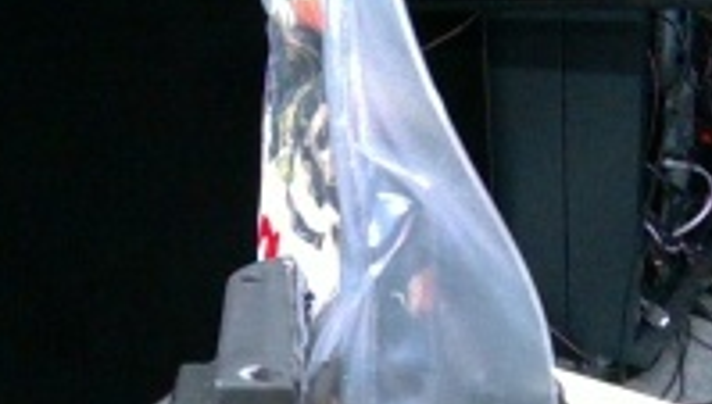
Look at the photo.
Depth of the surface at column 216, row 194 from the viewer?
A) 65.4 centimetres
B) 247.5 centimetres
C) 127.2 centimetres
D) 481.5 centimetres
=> C)
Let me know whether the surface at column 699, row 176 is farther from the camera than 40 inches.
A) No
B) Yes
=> B)
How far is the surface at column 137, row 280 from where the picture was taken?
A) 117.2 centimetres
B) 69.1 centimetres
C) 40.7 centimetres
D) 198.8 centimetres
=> A)
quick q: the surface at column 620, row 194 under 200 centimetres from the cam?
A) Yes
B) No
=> A)
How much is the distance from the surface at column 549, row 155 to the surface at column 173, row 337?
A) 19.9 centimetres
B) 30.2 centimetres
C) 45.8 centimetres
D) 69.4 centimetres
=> D)
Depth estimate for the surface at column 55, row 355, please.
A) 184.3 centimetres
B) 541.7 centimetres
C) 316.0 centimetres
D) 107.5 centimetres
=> D)
